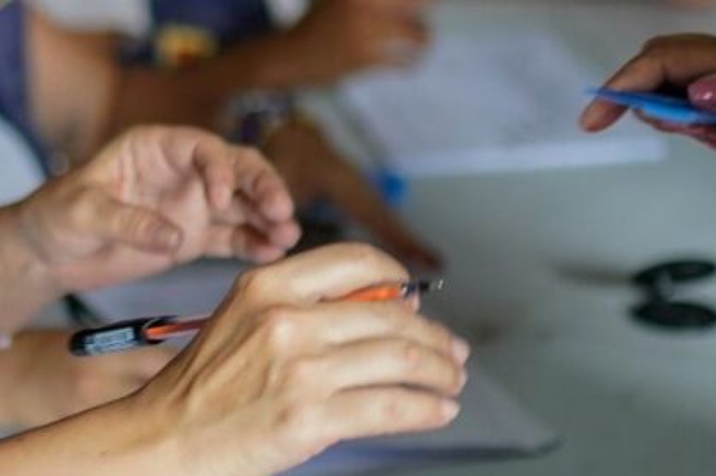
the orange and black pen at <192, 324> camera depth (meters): 0.947
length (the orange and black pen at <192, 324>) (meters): 0.140
